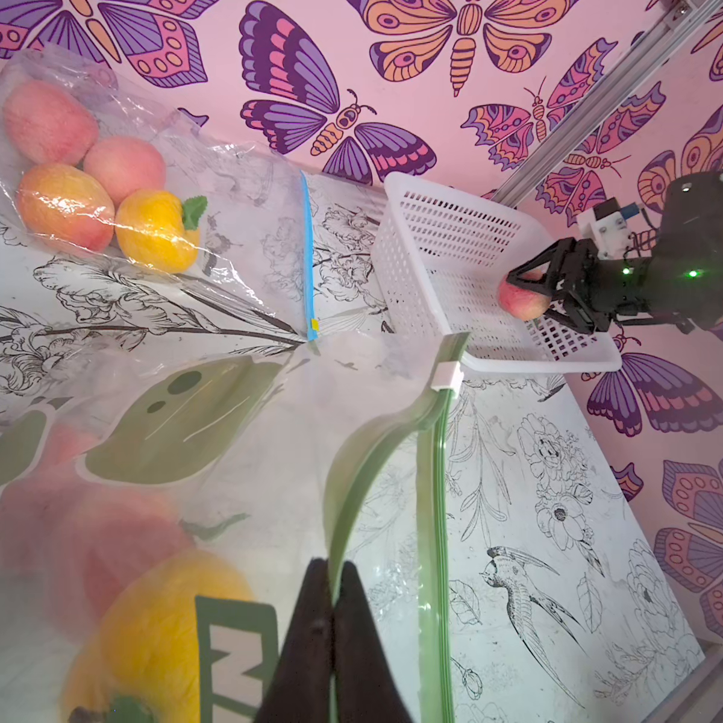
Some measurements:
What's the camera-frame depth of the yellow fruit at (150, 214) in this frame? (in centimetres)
The z-distance from the camera to the yellow fruit at (150, 214) is 34.7 centimetres.

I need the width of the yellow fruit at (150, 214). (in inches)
The real width of the yellow fruit at (150, 214) is roughly 2.2 inches.

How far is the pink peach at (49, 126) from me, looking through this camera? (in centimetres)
The camera is separated from the pink peach at (49, 126) by 33.8 centimetres.

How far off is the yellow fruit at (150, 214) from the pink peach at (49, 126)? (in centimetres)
The distance from the pink peach at (49, 126) to the yellow fruit at (150, 214) is 10.4 centimetres.

